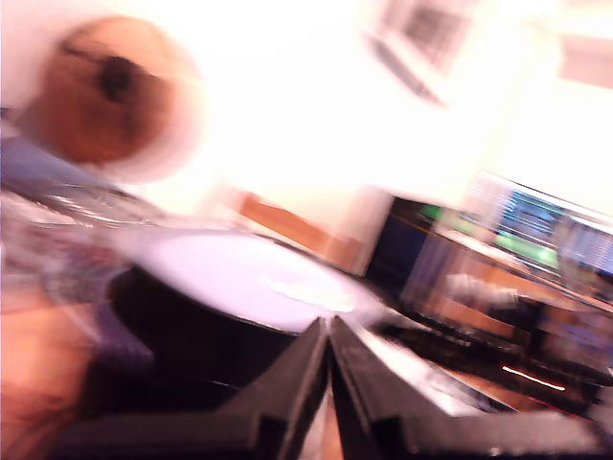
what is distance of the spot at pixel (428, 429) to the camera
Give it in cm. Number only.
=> 5.5
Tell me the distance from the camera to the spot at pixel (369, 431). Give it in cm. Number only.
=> 7.6
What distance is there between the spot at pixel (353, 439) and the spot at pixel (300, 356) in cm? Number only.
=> 2.2
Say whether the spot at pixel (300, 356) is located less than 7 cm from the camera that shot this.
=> No
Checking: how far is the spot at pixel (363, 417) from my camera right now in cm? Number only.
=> 8.0
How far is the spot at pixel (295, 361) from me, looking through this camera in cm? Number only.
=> 10.0
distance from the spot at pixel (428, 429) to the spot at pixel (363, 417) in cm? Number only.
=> 2.8
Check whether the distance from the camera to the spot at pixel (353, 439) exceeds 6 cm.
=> Yes
